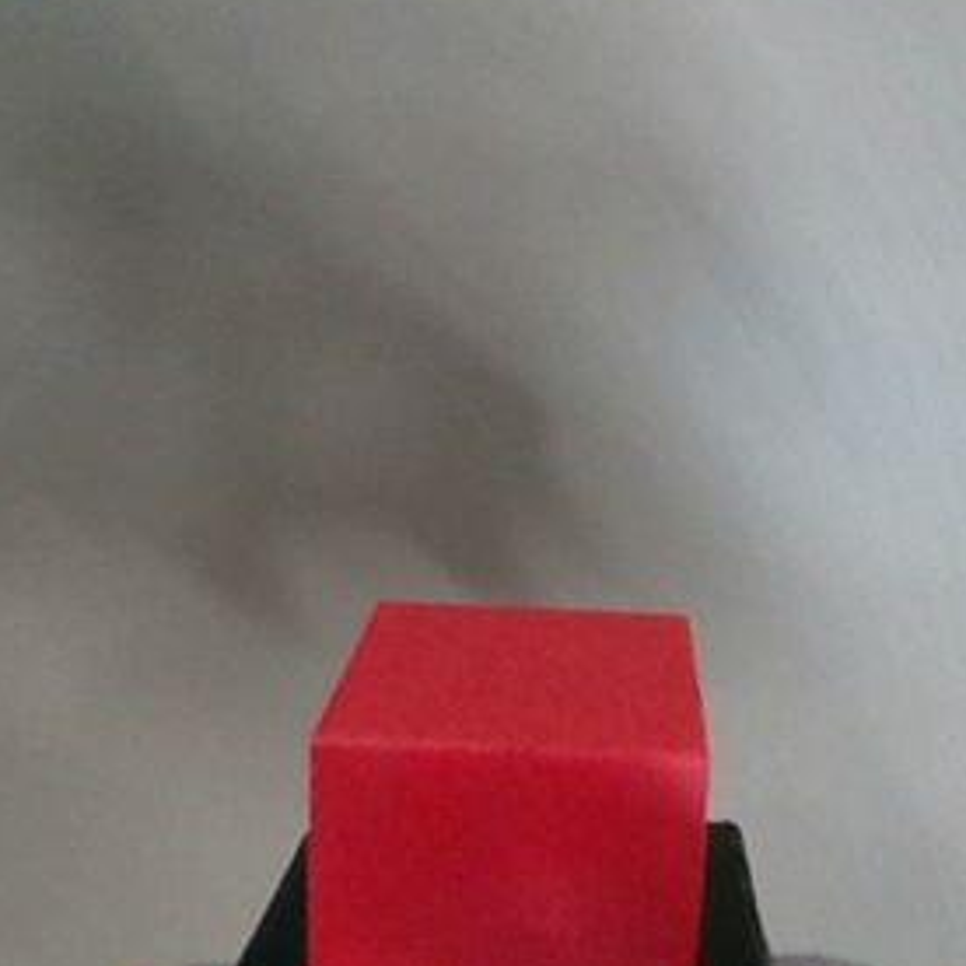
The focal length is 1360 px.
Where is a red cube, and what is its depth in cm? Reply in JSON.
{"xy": [512, 757], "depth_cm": 11.6}
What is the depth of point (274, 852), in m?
0.237
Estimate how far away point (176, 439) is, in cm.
22.5
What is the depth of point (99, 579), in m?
0.229
